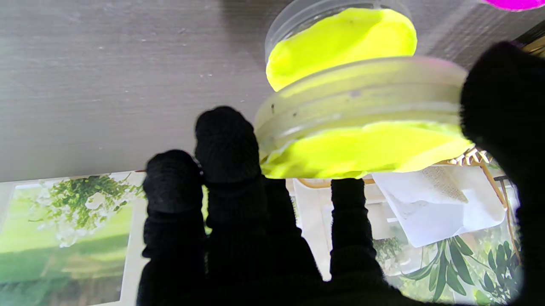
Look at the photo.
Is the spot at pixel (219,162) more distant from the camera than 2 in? yes
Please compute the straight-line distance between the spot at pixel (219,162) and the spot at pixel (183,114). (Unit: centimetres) 16 cm
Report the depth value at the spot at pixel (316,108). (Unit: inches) 3 in
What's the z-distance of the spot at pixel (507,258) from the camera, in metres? 0.57 m
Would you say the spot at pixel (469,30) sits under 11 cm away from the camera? no
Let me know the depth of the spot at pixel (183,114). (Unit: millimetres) 222 mm
